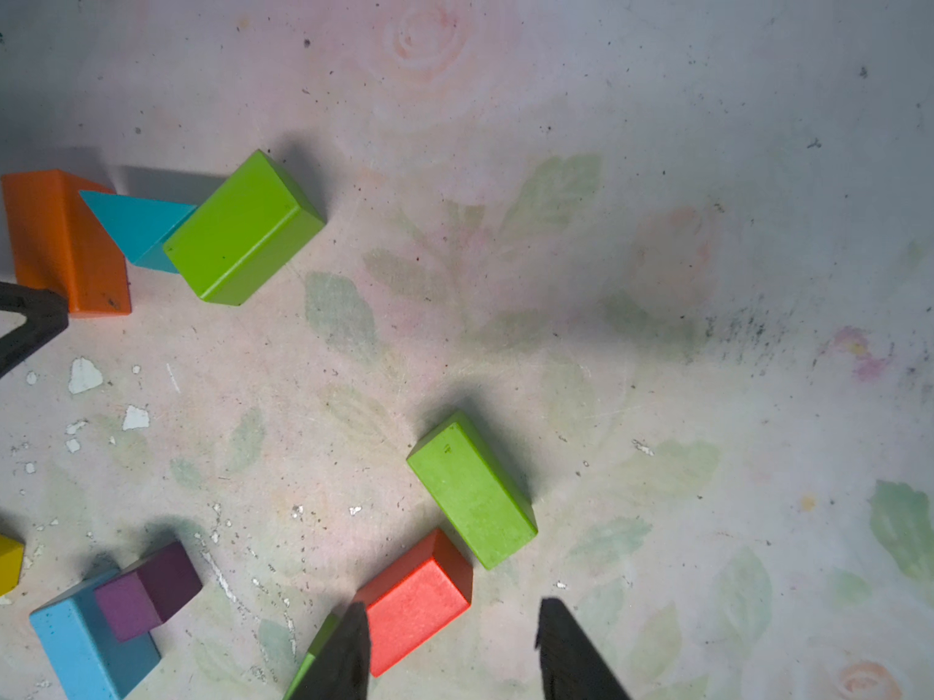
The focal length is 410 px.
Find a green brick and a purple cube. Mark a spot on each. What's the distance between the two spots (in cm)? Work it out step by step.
Green brick: at (454, 464), depth ≈ 18.4 cm
Purple cube: at (143, 596), depth ≈ 20.5 cm
Gap in the image plane ≈ 16.7 cm
Depth gap = 20.5 - 18.4 = 2.1 cm
Total distance = sqrt(gap in the image plane^2 + depth gap^2) = sqrt(16.7^2 + 2.1^2) = 16.8 cm
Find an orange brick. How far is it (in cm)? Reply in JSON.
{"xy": [69, 259], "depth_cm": 18.9}
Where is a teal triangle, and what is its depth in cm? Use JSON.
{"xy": [139, 223], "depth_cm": 18.5}
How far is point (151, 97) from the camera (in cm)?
20.9
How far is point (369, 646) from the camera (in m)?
0.092
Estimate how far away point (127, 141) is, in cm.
21.2
